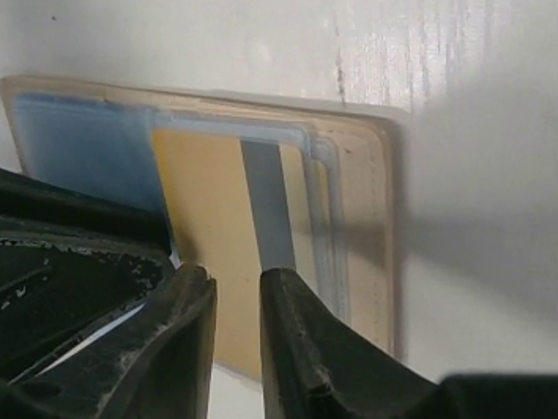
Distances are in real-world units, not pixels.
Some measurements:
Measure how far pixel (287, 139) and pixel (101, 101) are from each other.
7.4cm

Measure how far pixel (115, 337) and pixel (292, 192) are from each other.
8.8cm

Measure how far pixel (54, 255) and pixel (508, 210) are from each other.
12.4cm

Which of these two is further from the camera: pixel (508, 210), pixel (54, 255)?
pixel (54, 255)

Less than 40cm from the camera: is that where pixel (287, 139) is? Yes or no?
yes

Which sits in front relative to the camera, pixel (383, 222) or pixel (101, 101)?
pixel (383, 222)

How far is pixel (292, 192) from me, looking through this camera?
17.2cm

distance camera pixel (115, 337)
9.2cm

